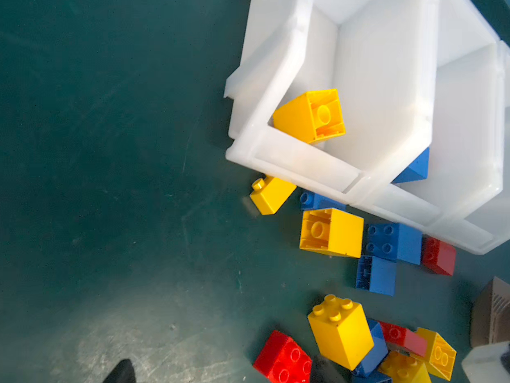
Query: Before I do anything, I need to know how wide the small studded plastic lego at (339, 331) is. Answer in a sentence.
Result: The small studded plastic lego at (339, 331) has a width of 4.3cm.
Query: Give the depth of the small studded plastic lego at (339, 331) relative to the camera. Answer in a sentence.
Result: The estimated depth of the small studded plastic lego at (339, 331) from the camera is 20.9cm.
